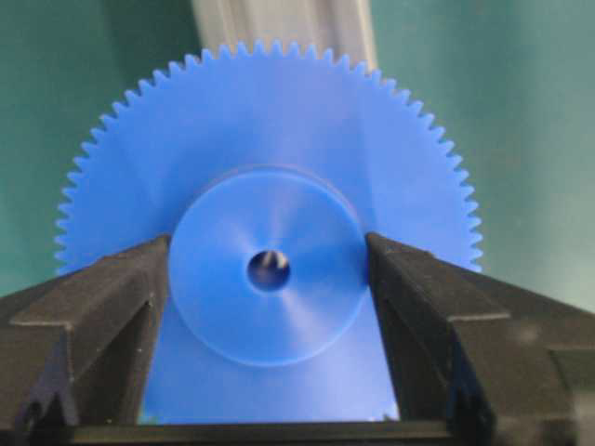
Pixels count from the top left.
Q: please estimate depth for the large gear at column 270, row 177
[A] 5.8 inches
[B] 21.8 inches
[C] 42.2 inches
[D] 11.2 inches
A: A
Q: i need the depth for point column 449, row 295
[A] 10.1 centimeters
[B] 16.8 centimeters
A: A
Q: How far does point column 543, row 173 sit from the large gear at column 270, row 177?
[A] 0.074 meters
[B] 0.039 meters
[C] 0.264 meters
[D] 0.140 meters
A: D
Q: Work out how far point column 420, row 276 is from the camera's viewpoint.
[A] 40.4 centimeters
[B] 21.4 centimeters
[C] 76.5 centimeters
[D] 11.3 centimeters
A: D
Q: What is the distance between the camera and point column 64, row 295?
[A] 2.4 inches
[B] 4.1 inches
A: B
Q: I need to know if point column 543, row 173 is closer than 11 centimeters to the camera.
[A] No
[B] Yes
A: A
